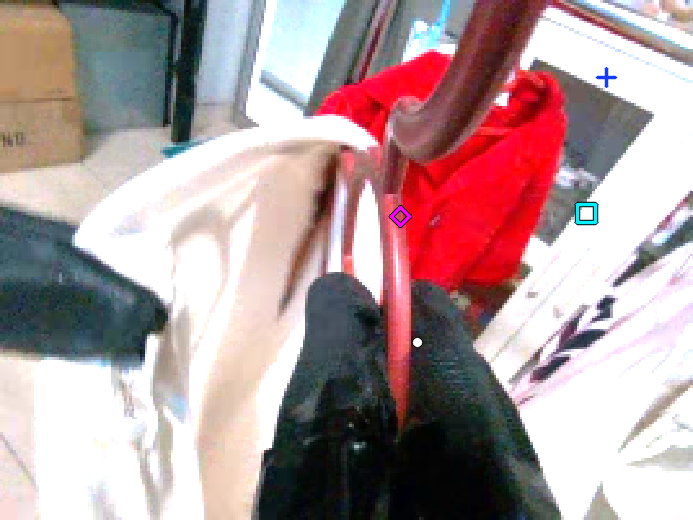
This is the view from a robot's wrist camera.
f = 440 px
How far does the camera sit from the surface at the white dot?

2.8 inches

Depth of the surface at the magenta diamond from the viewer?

3.2 inches

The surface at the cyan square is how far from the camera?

34.9 inches

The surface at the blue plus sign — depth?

30.6 inches

